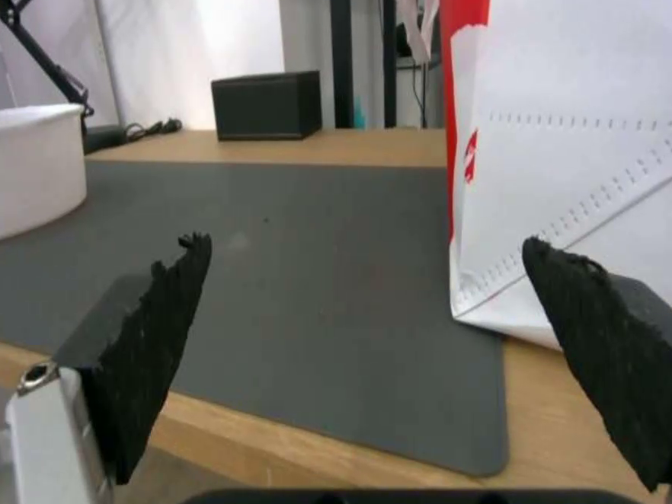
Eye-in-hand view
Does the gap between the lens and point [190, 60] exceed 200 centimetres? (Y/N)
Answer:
N
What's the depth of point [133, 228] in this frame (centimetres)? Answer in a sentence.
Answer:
From where the picture was taken, point [133, 228] is about 44.3 centimetres away.
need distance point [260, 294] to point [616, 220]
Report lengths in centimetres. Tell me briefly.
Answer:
Straight-line distance, point [260, 294] to point [616, 220]: 23.9 centimetres.
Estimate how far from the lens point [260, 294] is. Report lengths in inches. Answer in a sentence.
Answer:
The estimated depth of point [260, 294] from the camera is 12.0 inches.
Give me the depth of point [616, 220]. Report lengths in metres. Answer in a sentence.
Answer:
Looking through the camera, point [616, 220] is about 0.176 metres away.
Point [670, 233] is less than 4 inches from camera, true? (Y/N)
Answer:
N
